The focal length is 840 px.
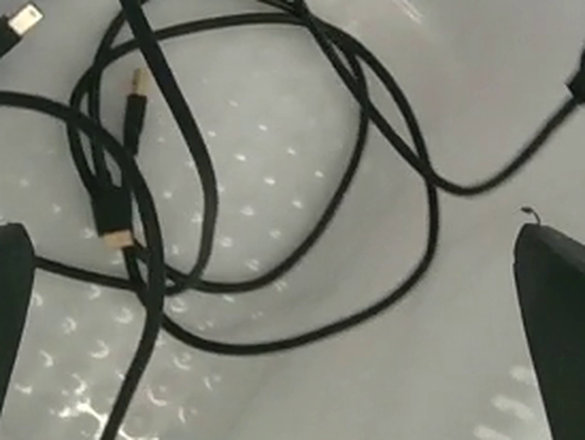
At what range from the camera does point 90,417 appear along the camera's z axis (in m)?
0.372

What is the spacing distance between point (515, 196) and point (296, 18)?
0.136m

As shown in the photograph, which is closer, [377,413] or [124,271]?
[377,413]

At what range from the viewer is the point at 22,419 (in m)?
0.364

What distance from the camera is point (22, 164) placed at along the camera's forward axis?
0.364 metres

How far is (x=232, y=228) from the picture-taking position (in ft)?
1.285

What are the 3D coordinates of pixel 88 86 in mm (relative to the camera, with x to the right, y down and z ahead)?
(-95, -60, 369)

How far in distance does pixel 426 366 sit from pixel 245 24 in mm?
180

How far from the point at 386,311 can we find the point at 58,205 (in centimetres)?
15.3

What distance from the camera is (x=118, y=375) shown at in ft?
1.233

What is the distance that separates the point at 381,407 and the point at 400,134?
142mm

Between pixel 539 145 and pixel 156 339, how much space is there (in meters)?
0.187

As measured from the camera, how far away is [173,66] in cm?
38.5

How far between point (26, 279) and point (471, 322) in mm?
213

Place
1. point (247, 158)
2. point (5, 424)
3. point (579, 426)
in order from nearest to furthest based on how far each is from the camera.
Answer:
point (579, 426) → point (5, 424) → point (247, 158)

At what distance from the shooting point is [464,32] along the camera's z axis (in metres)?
0.401

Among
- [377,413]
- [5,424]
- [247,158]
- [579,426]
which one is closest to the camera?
[579,426]

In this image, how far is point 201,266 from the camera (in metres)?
0.381

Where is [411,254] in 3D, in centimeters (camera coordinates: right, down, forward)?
(5.2, 1.6, 38.5)

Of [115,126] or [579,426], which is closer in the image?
[579,426]

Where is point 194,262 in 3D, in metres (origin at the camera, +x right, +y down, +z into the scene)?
(-0.048, 0.020, 0.385)

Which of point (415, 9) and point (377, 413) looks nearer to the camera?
point (377, 413)

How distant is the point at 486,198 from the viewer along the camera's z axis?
36.9 centimetres
